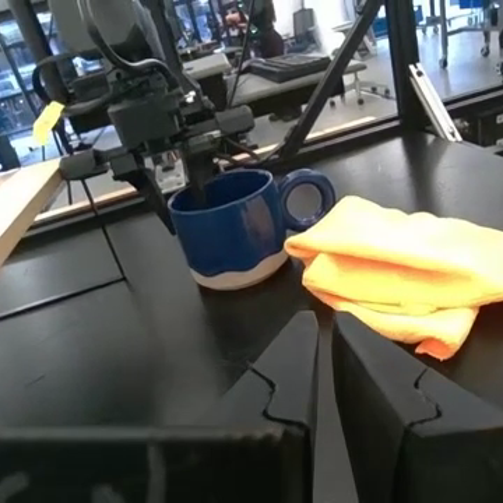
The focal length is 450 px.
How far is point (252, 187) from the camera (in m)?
0.46
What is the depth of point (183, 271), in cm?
48.7
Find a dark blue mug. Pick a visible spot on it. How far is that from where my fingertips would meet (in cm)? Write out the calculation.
Where the fingertips would meet: at (325, 334), depth ~ 11.0 cm
Dark blue mug: at (231, 232), depth ~ 39.6 cm
Ahead = object depth - fingertip depth = 39.6 - 11.0 = 28.6 cm
Right of the fingertips ~ -5.5 cm
Down from the fingertips ~ -3.9 cm
Straight-line distance = sqrt(ahead**2 + right**2 + down**2) = sqrt(28.6**2 + (-5.5)**2 + (-3.9)**2) = 29.4 cm
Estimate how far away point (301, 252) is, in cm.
39.2
